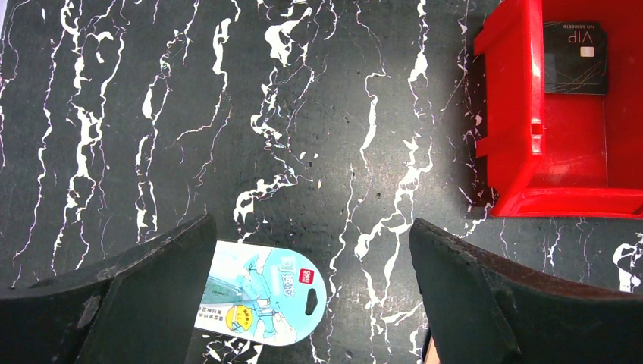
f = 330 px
Prompt: How much reach is still needed along the approach axis to get level with the black VIP card at (574,56)? A rough figure will do.
Response: around 17 cm

Prompt: How far back from the lens is the pale blue printed package card at (262,292)? A rough figure will do.
Response: around 27 cm

Prompt: left or right for the black VIP card at (574,56)
Response: right

Prompt: Do I correct left or right to get aligned with the pale blue printed package card at (262,292)?
Response: left

